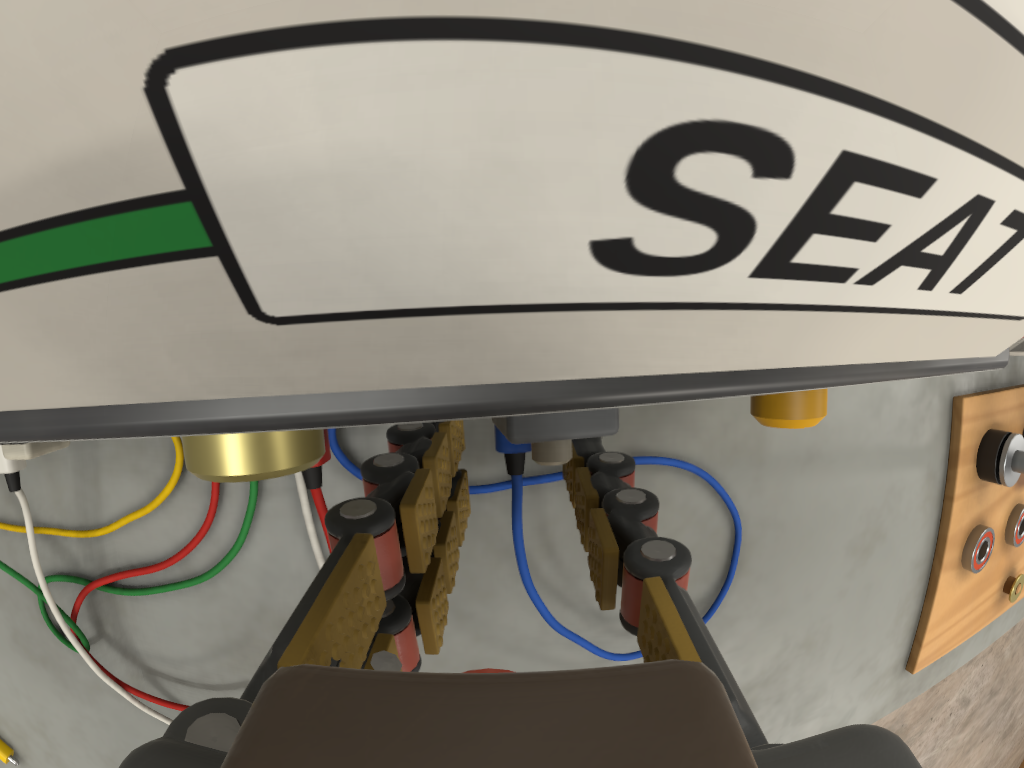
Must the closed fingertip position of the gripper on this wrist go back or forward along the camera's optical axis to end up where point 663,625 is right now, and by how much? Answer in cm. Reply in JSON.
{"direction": "back", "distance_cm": 8.3}

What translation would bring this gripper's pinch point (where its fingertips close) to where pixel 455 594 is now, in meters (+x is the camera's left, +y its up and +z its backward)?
(0.028, -0.071, -0.072)

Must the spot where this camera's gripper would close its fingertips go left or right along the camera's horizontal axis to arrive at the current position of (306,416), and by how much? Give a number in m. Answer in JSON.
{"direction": "left", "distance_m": 0.029}

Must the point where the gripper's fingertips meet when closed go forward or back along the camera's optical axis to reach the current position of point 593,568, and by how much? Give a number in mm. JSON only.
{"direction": "back", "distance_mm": 44}

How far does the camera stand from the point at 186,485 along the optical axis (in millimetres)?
212

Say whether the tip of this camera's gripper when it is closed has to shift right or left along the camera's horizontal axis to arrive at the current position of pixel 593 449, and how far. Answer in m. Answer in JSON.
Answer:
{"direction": "right", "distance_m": 0.025}

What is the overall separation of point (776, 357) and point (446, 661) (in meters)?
0.237

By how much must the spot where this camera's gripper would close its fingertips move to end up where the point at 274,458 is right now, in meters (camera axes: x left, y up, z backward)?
(0.052, 0.015, 0.063)

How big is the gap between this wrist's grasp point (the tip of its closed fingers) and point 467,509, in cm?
2.9

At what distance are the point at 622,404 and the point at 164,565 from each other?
0.247 meters

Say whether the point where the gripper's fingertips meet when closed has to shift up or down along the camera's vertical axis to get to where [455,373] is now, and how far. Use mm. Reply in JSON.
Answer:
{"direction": "up", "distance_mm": 32}

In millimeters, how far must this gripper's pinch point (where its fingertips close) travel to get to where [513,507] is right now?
28

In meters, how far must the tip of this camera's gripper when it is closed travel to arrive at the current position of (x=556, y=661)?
0.146

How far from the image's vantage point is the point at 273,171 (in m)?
0.031

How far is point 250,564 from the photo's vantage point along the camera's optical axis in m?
0.220

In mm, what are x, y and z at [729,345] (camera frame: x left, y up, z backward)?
(-28, 5, -63)

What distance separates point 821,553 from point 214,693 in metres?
0.371

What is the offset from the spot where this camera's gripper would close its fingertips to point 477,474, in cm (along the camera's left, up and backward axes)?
(1.7, -1.0, -6.9)

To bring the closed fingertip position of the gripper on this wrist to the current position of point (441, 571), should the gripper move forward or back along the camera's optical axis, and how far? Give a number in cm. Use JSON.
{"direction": "back", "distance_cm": 3.7}

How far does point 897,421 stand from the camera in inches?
10.99
